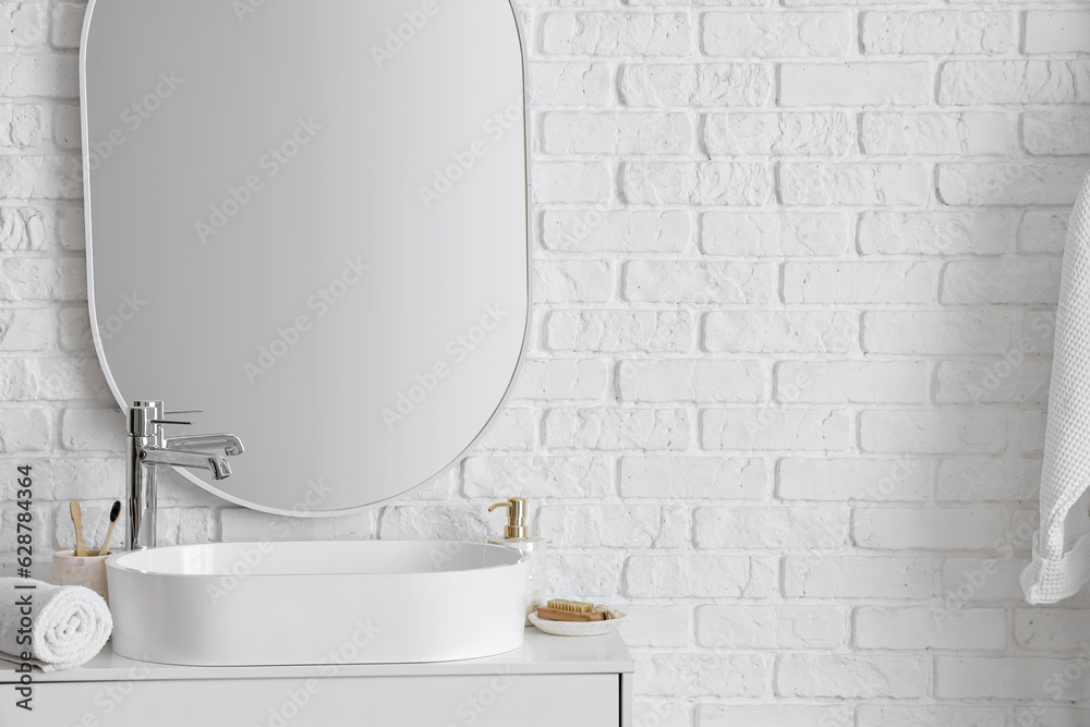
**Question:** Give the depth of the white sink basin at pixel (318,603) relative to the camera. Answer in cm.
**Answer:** 161 cm

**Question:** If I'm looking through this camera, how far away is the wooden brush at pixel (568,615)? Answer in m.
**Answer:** 1.78 m

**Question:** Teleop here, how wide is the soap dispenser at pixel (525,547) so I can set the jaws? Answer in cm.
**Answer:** 8 cm

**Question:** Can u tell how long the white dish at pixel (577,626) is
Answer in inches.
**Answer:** 5 in

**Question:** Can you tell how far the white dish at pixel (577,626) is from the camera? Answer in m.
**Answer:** 1.76 m

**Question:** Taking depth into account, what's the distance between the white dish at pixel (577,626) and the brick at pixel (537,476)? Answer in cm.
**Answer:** 27 cm

